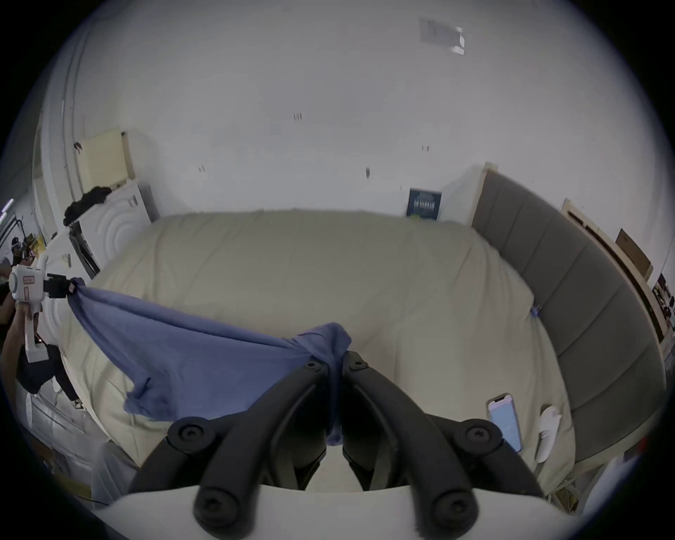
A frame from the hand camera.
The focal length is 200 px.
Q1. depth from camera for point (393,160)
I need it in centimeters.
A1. Approx. 84.1 centimeters

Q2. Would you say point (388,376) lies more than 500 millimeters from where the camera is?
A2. No

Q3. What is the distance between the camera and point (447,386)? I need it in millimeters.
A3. Approx. 318 millimeters

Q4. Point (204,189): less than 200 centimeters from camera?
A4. Yes

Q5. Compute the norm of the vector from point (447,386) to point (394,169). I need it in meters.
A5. Approx. 0.910 meters

